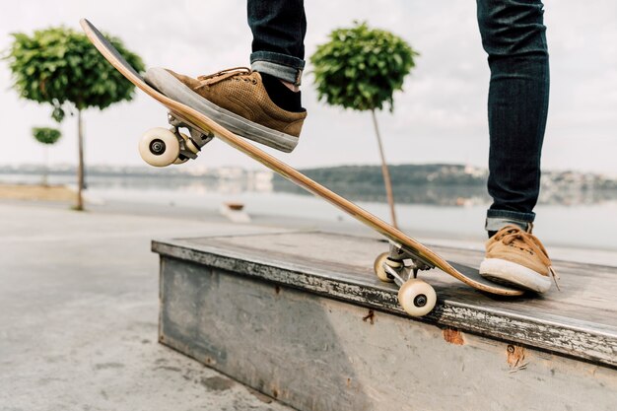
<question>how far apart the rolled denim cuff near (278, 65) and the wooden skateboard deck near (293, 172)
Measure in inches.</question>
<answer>7.1 in</answer>
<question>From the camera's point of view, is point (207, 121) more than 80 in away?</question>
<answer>nope</answer>
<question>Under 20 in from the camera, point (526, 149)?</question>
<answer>nope</answer>
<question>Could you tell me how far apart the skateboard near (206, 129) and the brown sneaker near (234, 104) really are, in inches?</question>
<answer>2.3 in</answer>
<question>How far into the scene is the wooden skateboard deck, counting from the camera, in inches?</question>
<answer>42.1 in</answer>
